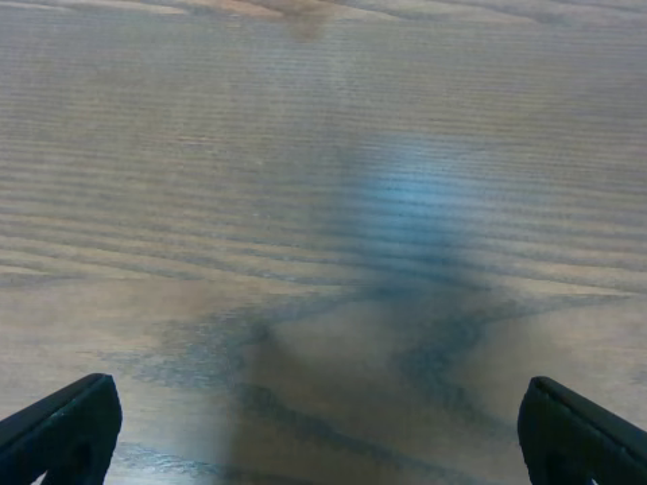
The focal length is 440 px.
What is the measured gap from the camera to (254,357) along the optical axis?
0.184 metres

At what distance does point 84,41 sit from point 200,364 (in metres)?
0.215

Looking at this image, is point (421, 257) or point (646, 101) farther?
point (646, 101)

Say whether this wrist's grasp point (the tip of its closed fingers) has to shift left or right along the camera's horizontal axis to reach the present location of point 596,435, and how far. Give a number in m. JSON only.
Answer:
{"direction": "right", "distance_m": 0.046}

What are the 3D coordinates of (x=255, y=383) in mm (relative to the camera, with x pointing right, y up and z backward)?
(-28, -58, -179)

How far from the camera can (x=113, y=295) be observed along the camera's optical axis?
7.65 inches

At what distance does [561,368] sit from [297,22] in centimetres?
24.0

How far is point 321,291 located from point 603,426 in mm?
135

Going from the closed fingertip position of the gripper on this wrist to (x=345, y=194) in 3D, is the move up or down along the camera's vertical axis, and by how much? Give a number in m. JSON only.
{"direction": "up", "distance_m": 0.058}

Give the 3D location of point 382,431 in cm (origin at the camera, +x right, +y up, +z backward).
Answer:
(2.3, -7.4, -17.2)

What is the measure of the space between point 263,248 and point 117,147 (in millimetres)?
100

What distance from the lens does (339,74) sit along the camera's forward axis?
0.832 ft

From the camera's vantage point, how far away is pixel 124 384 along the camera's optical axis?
7.01 inches

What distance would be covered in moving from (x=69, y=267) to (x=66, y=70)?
5.09 inches

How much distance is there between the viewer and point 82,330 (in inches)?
7.38

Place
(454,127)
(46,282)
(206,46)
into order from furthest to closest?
(206,46) → (454,127) → (46,282)

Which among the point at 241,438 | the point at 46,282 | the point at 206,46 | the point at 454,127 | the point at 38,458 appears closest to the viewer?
the point at 38,458

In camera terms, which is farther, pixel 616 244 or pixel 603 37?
pixel 603 37

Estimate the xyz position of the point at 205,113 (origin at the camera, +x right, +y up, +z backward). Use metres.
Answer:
(-0.065, 0.071, -0.240)

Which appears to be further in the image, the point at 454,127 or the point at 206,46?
the point at 206,46

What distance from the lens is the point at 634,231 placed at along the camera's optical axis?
212 millimetres

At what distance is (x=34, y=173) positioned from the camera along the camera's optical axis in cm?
22.2

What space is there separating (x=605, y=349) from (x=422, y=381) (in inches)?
3.18

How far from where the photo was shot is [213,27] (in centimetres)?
27.0

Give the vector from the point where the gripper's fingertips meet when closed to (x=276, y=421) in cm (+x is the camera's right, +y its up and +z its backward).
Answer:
(-1.6, -3.7, -7.8)

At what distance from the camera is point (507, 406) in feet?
0.579

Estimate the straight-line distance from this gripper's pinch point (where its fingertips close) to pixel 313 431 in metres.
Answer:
0.086
